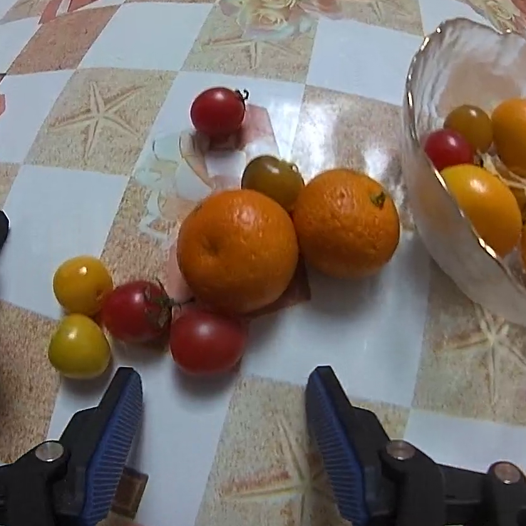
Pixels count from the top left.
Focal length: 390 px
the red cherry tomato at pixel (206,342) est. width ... 0.9 inches
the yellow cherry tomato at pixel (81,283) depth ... 5.0 inches
